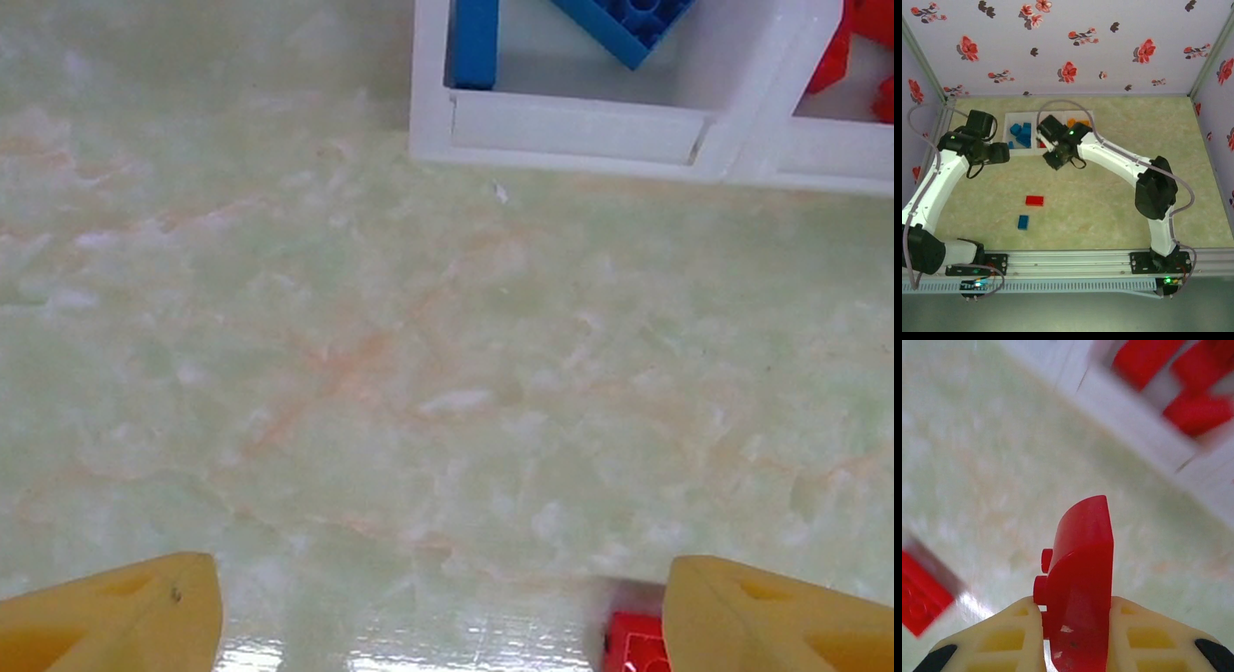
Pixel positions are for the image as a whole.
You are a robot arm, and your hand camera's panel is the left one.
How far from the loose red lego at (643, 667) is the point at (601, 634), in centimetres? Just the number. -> 2.3
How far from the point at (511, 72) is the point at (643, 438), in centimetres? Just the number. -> 16.2
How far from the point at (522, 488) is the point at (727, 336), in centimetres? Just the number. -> 10.8
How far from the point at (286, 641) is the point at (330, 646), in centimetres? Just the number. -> 1.8
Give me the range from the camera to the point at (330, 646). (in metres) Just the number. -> 0.278
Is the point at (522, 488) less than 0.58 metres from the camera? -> yep
